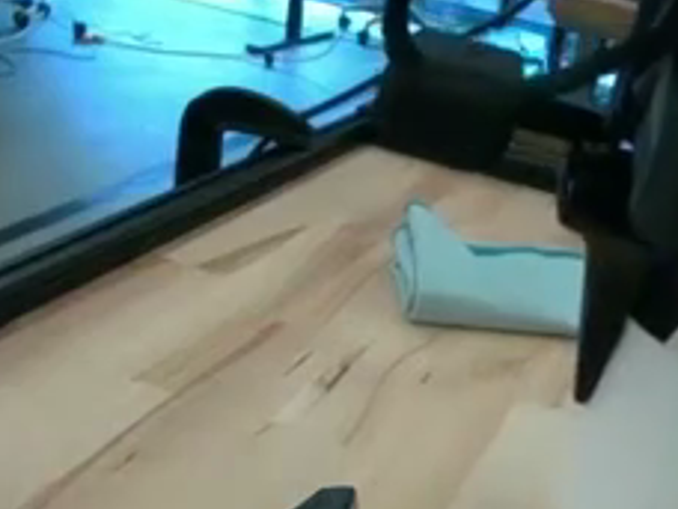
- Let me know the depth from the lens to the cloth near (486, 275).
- 54.1cm
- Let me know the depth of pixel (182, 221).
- 59.4cm
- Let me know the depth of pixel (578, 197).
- 27.1cm
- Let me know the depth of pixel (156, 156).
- 309.0cm
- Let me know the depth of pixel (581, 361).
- 30.7cm
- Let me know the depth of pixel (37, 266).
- 49.4cm
